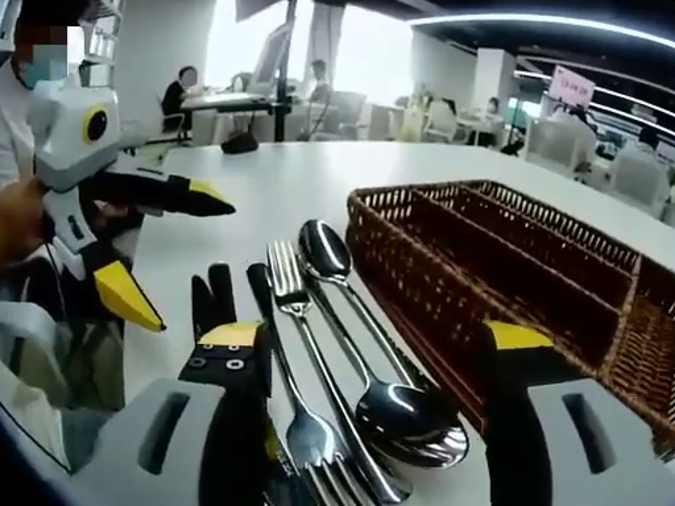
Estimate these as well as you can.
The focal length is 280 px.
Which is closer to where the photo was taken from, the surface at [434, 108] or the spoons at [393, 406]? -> the spoons at [393, 406]
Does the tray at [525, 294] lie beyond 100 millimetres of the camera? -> yes
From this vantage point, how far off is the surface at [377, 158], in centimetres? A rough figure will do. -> roughly 62 centimetres
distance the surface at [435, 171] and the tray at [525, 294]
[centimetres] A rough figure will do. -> roughly 45 centimetres
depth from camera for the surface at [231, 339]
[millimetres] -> roughly 97 millimetres
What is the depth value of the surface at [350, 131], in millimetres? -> roughly 2727 millimetres
